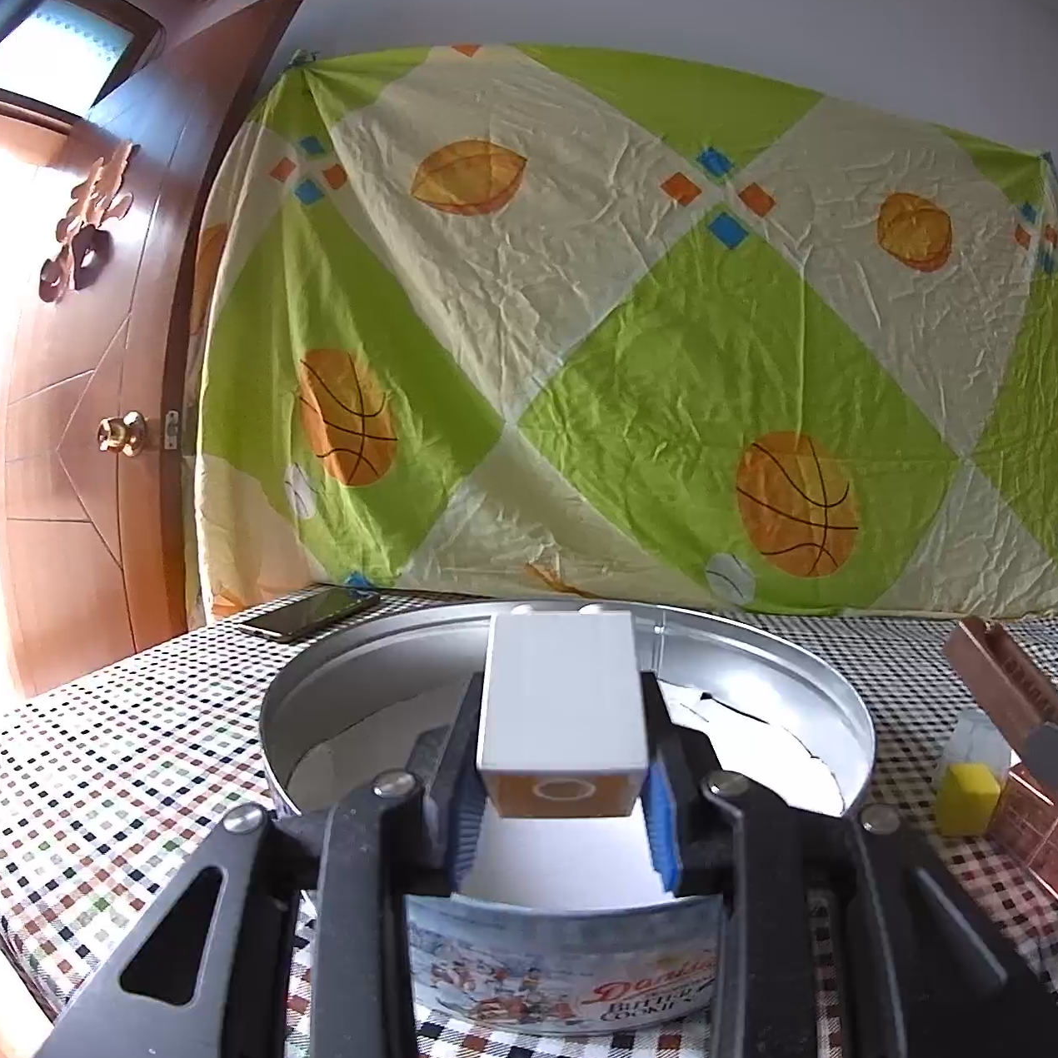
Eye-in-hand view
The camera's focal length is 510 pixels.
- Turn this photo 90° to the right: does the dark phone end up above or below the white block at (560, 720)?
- Above
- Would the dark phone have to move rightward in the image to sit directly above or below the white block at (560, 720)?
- Yes
